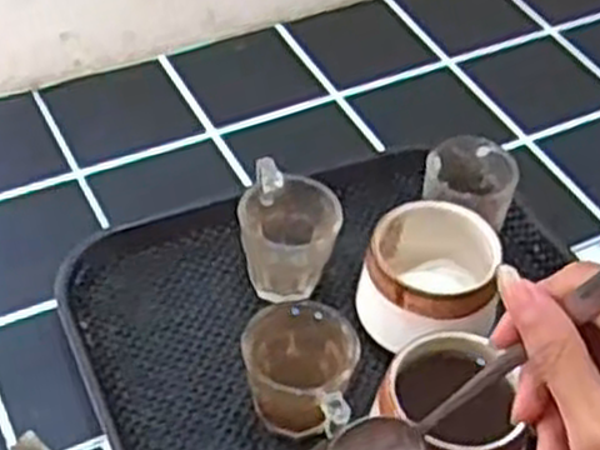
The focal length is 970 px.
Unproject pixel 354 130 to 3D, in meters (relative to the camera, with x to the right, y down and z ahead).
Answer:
(0.038, -0.067, 0.691)

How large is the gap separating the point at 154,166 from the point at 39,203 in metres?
0.08

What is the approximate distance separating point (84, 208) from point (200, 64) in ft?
0.52

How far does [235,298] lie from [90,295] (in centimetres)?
8.5

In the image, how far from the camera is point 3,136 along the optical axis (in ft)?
2.19

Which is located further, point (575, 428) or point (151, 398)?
point (151, 398)

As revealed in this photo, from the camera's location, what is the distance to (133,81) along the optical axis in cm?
71.4

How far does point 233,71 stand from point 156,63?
2.33 inches

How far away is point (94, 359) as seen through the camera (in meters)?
0.53

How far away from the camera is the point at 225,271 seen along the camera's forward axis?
0.59 meters

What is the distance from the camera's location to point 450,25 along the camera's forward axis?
30.49 inches

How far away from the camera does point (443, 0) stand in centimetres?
79.5

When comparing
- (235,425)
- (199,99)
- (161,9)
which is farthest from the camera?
(161,9)

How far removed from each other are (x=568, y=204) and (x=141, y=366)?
0.31 m

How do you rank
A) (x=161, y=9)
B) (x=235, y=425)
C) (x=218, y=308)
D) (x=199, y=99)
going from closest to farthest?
1. (x=235, y=425)
2. (x=218, y=308)
3. (x=199, y=99)
4. (x=161, y=9)

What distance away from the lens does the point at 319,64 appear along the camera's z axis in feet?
2.41

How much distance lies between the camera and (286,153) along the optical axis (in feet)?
2.22

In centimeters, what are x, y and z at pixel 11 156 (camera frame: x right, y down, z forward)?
(-19.4, -4.6, 65.5)

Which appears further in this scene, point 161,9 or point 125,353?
point 161,9

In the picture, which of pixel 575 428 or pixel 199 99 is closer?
pixel 575 428

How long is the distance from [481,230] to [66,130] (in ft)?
0.99

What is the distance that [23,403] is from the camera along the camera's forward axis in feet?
1.73

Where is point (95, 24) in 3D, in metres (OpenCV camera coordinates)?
(-0.422, -0.414, 2.018)
